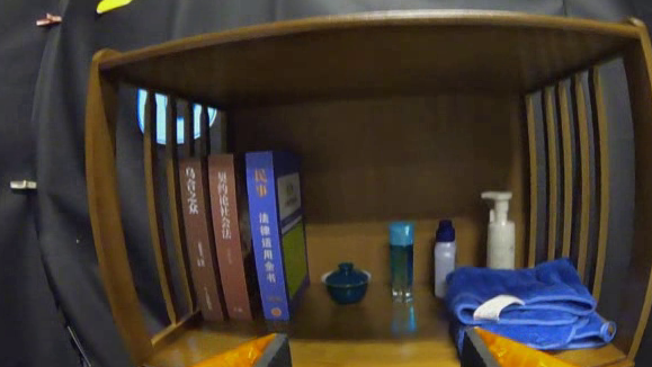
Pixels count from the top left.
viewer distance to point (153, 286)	99.0 centimeters
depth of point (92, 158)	31.1 centimeters
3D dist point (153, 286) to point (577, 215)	108.2 centimeters
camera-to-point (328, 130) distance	63.7 centimeters
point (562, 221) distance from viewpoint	42.8 centimeters
